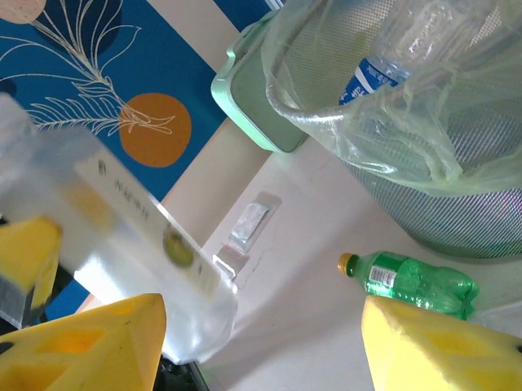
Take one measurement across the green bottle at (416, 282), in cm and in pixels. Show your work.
True span: about 15.6 cm
Edges: (338, 261), (473, 298)
Apparent span = sqrt((473 - 338)^2 + (298 - 261)^2) = 140 px
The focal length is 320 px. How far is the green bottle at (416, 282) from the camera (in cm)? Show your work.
Distance = focal length * true span / apparent span = 320 * 15.6 / 140 = 35.7 cm
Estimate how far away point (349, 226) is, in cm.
51.4
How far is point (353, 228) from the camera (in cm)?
50.8
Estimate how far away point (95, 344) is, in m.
0.06
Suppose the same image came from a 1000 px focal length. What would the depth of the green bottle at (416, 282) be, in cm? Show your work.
Distance = focal length * true span / apparent span = 1000 * 15.6 / 140 = 111.4 cm
